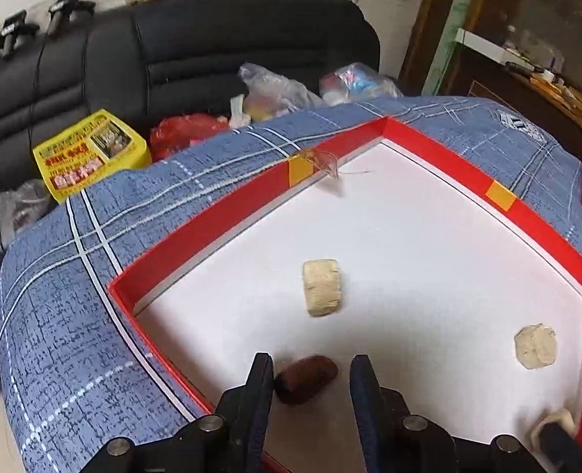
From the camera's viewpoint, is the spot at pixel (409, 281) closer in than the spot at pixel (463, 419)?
no
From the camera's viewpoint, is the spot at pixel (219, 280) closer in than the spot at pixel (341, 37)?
yes
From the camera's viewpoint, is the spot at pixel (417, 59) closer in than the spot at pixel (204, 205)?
no
